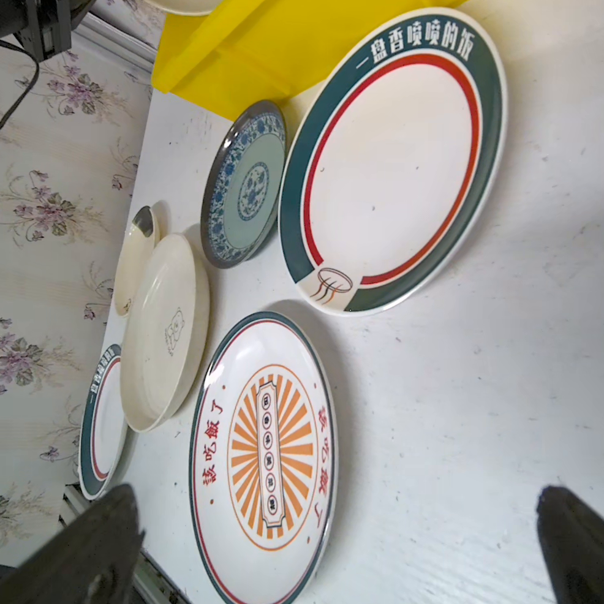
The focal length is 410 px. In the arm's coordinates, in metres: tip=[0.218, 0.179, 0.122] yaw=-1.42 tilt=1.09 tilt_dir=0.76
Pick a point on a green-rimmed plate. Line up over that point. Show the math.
Green-rimmed plate: pixel (402, 133)
Going straight down, the gripper lands at: (538, 472)
Gap right in the picture ~ -0.050 m
Gap up in the picture ~ 0.178 m
Picture right, in the arm's axes = (cos(yaw), sin(yaw)) = (cos(-1.42), sin(-1.42)) = (0.150, -0.989)
Picture up, in the arm's axes = (-sin(yaw), cos(yaw)) = (0.989, 0.150)
Move = gap right * picture right + gap up * picture up = -0.050 * (0.150, -0.989) + 0.178 * (0.989, 0.150) = (0.169, 0.076) m
Goal = tip + move = (0.218, 0.179) + (0.169, 0.076) = (0.387, 0.255) m
Length of the move = sqrt(0.169**2 + 0.076**2) = 0.185 m
Already lined up (within 0.02 m)? 0.185 >= 0.02, so no
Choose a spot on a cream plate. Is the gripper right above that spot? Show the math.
Cream plate: pixel (165, 334)
Going straight down, the gripper lands at: (538, 472)
Gap right in the picture ~ -0.401 m
Gap up in the picture ~ 0.115 m
Picture right, in the arm's axes = (cos(yaw), sin(yaw)) = (cos(-1.42), sin(-1.42)) = (0.150, -0.989)
Picture up, in the arm's axes = (-sin(yaw), cos(yaw)) = (0.989, 0.150)
Move = gap right * picture right + gap up * picture up = -0.401 * (0.150, -0.989) + 0.115 * (0.989, 0.150) = (0.054, 0.414) m
Goal = tip + move = (0.218, 0.179) + (0.054, 0.414) = (0.272, 0.593) m
Length of the move = sqrt(0.054**2 + 0.414**2) = 0.418 m
Lined up (within 0.02 m)? 0.418 >= 0.02, so no
